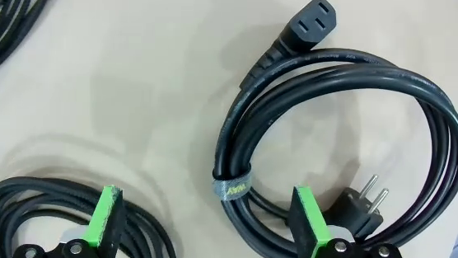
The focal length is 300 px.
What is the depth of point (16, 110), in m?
0.150
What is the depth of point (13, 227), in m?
0.161
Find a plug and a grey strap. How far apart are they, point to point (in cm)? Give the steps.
Plug: pixel (352, 212), depth ≈ 15.8 cm
Grey strap: pixel (230, 189), depth ≈ 14.9 cm
Difference in the image plane ≈ 8.0 cm
Depth difference = 15.8 - 14.9 = 0.9 cm
Distance = √(difference in the image plane² + depth difference²) = √(8.0² + 0.9²) = 8.1 cm
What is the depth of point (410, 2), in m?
0.152
